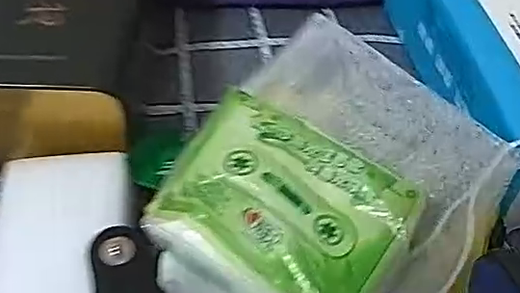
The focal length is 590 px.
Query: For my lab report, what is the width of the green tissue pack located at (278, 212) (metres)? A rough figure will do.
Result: approx. 0.07 m
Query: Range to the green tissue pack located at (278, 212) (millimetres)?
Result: approx. 164 mm
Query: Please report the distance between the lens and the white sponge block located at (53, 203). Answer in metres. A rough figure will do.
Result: approx. 0.21 m
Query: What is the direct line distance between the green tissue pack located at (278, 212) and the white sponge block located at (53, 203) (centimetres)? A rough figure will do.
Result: approx. 9 cm
